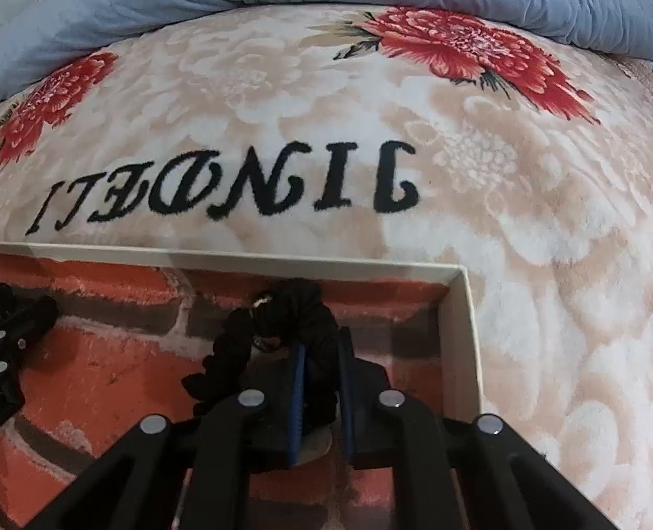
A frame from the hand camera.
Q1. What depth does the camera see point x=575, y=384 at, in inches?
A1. 4.4

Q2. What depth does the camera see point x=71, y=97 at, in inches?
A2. 10.6

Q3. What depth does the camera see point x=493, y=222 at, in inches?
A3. 6.2

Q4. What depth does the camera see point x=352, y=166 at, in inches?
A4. 6.9

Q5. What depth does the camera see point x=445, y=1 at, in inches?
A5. 12.3

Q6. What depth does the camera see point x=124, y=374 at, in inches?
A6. 4.8

